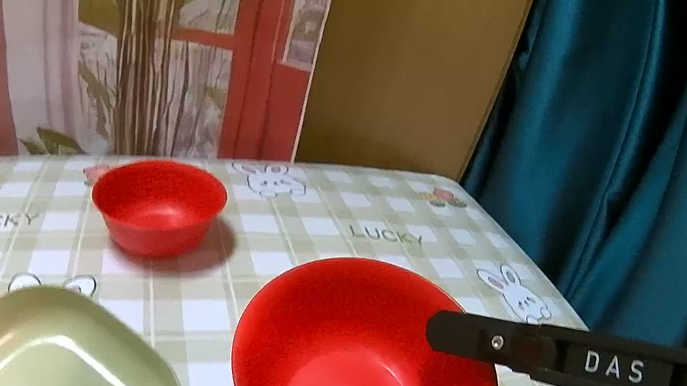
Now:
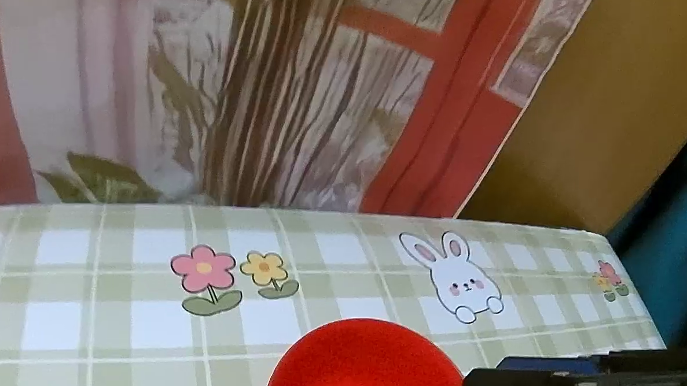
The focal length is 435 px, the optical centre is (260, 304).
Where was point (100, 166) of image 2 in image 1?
[55, 137]
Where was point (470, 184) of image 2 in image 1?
[293, 134]
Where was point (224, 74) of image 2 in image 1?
[117, 74]
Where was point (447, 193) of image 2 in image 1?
[277, 139]
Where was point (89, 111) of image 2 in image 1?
[49, 100]
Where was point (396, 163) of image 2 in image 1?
[231, 122]
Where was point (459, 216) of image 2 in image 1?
[296, 162]
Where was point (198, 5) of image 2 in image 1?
[100, 39]
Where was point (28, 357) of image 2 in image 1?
[0, 202]
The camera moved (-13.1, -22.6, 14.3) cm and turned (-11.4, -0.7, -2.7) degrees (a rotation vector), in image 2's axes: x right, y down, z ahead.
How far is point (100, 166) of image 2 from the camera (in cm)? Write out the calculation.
Same point in image 1: (55, 137)
Lens distortion: too large to triangulate
Depth ≈ 30.8 cm
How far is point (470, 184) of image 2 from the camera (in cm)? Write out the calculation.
Same point in image 1: (293, 134)
Lens distortion: too large to triangulate
Depth ≈ 36.2 cm
